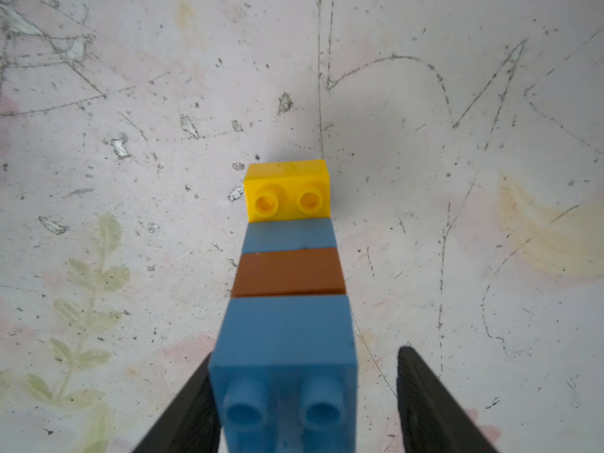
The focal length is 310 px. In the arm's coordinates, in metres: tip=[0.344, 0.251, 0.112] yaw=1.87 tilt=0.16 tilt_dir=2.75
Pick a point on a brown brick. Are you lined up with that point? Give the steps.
Brown brick: pixel (307, 271)
Going straight down, the gripper lands at: (309, 370)
Gap right in the picture ≈ -0.001 m
Gap up in the picture ≈ 0.028 m
Picture right, in the arm's axes = (cos(yaw), sin(yaw)) = (cos(1.87), sin(1.87)) = (-0.295, 0.956)
Picture up, in the arm's axes = (-sin(yaw), cos(yaw)) = (-0.956, -0.295)
Move = gap right * picture right + gap up * picture up = -0.001 * (-0.295, 0.956) + 0.028 * (-0.956, -0.295) = (-0.026, -0.009) m
New position = tip + move = (0.344, 0.251) + (-0.026, -0.009) = (0.318, 0.242) m
Distance to move = sqrt((-0.026)^2 + (-0.009)^2) = 0.028 m
Lined up (within 0.02 m)? 0.028 >= 0.02, so no
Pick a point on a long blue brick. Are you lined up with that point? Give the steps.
Long blue brick: pixel (285, 360)
Going straight down, the gripper lands at: (309, 370)
Gap right in the picture ≈ -0.008 m
Gap up in the picture ≈ 0.025 m
Picture right, in the arm's axes = (cos(yaw), sin(yaw)) = (cos(1.87), sin(1.87)) = (-0.295, 0.956)
Picture up, in the arm's axes = (-sin(yaw), cos(yaw)) = (-0.956, -0.295)
Move = gap right * picture right + gap up * picture up = -0.008 * (-0.295, 0.956) + 0.025 * (-0.956, -0.295) = (-0.022, -0.015) m
New position = tip + move = (0.344, 0.251) + (-0.022, -0.015) = (0.322, 0.236) m
Distance to move = sqrt((-0.022)^2 + (-0.015)^2) = 0.027 m
Lined up (within 0.02 m)? 0.027 >= 0.02, so no
